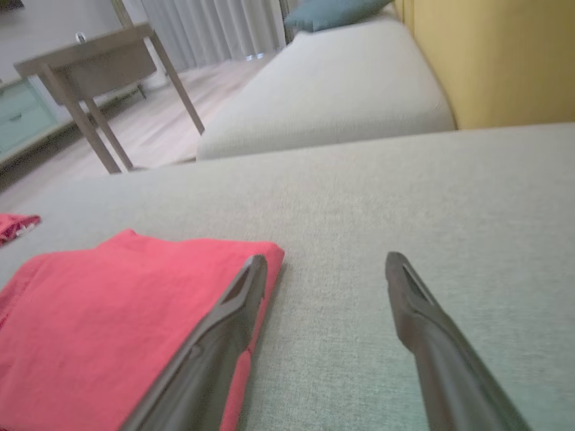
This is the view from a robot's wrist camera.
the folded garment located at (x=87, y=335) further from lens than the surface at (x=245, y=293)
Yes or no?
Yes.
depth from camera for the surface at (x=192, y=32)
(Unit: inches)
It's 147.8 in away.
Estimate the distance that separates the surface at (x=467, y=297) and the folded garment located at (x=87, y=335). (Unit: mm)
Roughly 251 mm in a straight line.
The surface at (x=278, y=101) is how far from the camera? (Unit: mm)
About 694 mm.
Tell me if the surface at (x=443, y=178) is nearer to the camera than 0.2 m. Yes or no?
No.
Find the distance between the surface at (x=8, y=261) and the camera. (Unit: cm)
39.3 cm.
